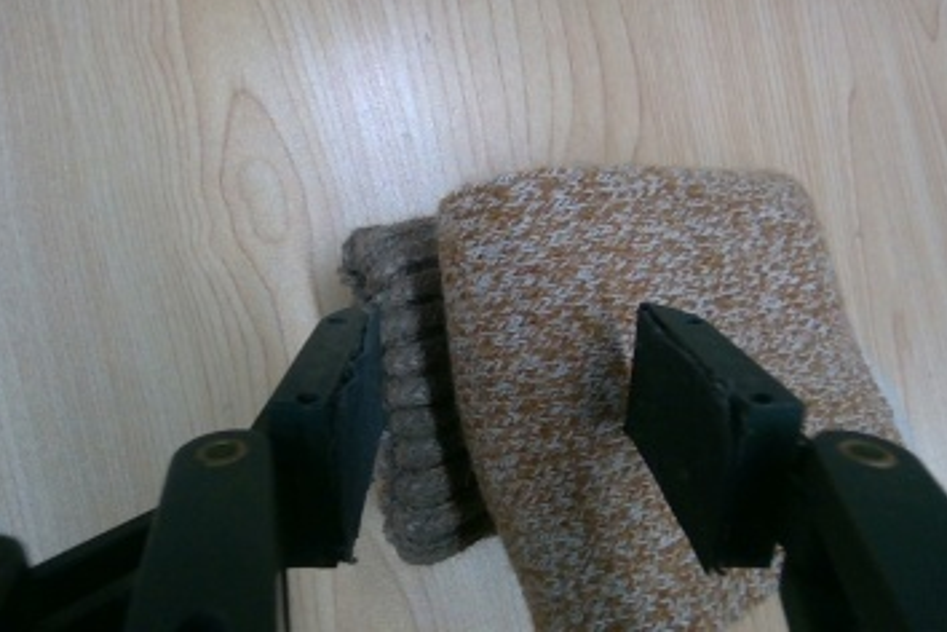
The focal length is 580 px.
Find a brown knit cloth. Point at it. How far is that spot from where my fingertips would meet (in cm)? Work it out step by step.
Where the fingertips would meet: pixel (504, 354), depth ≈ 11.2 cm
Brown knit cloth: pixel (434, 510), depth ≈ 13.2 cm
Ahead = object depth - fingertip depth = 13.2 - 11.2 = 2.0 cm
Right of the fingertips ≈ -1.4 cm
Down from the fingertips ≈ 3.7 cm
Total distance = √(ahead² + right² + down²) = √(2.0² + (-1.4)² + 3.7²) = 4.4 cm
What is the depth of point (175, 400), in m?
0.157
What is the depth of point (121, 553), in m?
0.064
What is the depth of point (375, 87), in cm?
17.6
